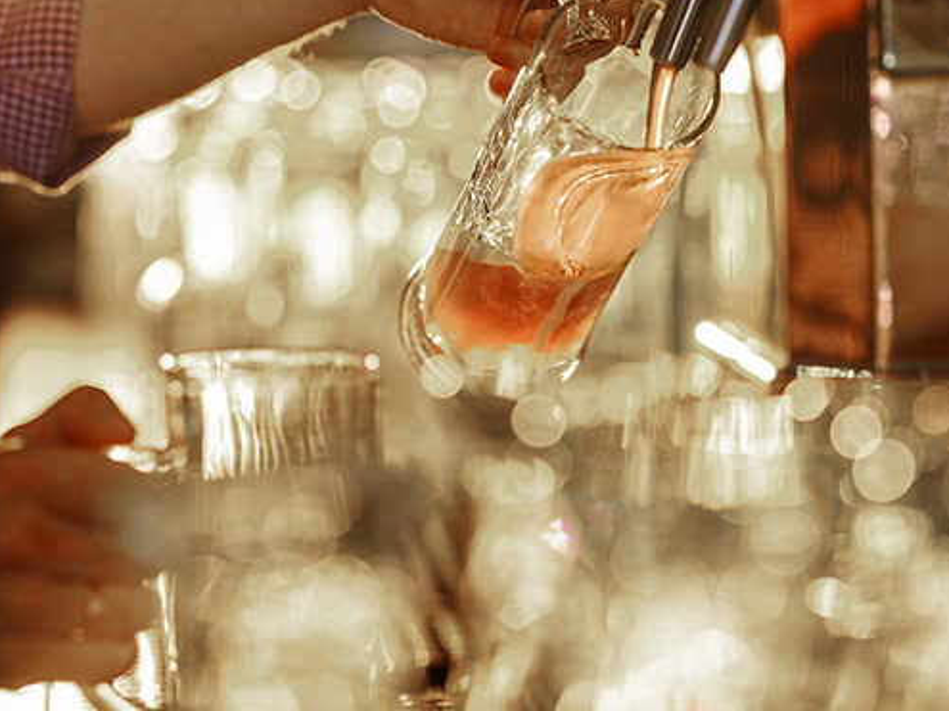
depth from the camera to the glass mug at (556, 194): 102 cm.
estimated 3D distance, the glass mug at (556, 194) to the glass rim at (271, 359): 14 cm.
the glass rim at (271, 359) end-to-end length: 8 cm.
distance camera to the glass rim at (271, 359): 95 cm.
